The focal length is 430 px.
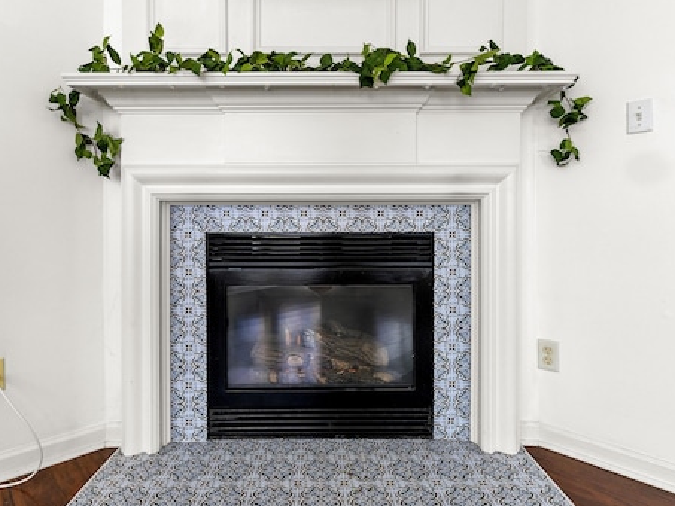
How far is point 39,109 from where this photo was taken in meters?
1.37

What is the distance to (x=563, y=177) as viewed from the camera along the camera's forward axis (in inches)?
66.3

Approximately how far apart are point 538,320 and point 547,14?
3.81ft

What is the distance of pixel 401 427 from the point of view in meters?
1.75

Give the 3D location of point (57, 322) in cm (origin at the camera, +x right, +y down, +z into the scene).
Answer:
(-102, 25, 146)

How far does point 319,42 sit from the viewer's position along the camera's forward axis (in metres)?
1.61

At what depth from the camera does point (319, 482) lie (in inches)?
55.1

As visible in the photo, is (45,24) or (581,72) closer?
(45,24)

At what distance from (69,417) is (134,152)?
1009 mm

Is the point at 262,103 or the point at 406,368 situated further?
the point at 406,368

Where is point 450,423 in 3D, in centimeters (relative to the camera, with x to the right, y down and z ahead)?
(43, 66, 177)

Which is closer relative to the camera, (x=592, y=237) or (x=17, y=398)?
(x=17, y=398)

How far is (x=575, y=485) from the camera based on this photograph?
1512 mm

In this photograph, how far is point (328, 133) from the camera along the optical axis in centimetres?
151

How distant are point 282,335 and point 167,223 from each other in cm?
63

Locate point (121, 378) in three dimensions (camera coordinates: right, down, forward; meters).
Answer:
(-0.82, 0.48, 1.56)

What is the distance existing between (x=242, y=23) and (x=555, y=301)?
1.58 m

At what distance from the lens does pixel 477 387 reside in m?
1.74

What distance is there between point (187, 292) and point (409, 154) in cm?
98

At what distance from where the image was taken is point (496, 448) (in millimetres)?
1670

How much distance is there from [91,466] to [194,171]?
111 centimetres
